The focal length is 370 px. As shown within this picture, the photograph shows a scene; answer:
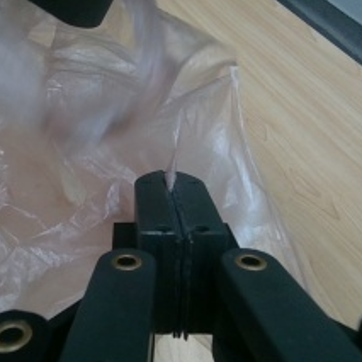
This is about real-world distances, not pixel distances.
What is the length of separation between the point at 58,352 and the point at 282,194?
30.9 cm

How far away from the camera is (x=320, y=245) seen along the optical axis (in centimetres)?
32.1

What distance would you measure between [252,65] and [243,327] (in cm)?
42.2

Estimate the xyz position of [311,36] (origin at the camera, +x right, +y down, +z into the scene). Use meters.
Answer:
(0.166, -0.185, 0.495)

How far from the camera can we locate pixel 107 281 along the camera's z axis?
0.216 ft

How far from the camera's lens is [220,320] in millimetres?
78

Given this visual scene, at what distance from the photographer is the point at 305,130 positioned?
39.6 cm

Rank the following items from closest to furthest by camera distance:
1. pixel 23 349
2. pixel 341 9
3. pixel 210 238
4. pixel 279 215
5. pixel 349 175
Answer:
pixel 23 349 → pixel 210 238 → pixel 279 215 → pixel 349 175 → pixel 341 9

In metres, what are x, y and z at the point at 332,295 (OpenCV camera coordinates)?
(0.114, 0.087, 0.298)

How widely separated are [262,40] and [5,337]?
48.4 centimetres

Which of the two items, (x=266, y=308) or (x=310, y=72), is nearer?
(x=266, y=308)

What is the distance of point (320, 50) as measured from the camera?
1.579 ft

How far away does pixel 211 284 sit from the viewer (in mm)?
84

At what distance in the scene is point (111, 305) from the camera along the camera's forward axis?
5.9cm

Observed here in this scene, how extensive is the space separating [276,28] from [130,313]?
1.667ft

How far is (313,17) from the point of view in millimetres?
1597

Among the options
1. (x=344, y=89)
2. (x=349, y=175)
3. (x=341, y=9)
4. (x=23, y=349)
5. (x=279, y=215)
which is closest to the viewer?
(x=23, y=349)

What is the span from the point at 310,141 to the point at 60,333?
365 millimetres

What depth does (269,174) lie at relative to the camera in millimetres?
355

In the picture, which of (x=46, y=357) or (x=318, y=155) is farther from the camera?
(x=318, y=155)

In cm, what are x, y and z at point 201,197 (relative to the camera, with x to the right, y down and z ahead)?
(0.5, 0.5, 10.1)

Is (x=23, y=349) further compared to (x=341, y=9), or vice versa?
(x=341, y=9)

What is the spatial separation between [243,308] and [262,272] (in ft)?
0.035
